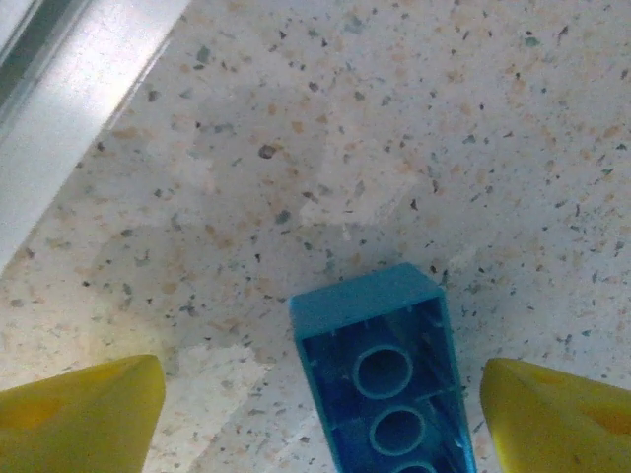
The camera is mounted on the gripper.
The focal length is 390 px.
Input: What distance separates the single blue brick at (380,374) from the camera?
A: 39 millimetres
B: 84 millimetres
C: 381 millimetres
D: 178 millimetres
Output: B
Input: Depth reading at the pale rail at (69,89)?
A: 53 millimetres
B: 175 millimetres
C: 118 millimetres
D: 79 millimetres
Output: D
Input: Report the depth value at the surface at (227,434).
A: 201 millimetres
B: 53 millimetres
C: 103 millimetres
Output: C
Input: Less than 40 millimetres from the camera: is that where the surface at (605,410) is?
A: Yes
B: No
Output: B
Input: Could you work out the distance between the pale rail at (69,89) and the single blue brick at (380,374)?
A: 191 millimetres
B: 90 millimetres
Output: B
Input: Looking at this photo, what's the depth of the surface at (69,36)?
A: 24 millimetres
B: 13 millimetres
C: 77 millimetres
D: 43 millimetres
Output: C
